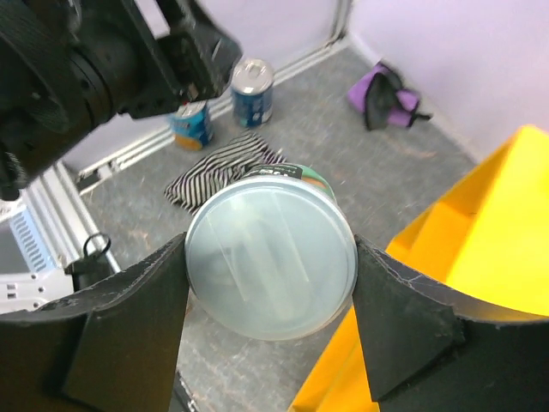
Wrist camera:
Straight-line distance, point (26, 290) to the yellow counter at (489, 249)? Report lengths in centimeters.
47.2
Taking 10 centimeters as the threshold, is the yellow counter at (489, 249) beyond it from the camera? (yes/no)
Yes
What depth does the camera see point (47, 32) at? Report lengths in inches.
4.9
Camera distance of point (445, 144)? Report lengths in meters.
0.716
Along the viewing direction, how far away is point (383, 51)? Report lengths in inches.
30.8
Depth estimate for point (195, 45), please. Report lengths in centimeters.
22.1
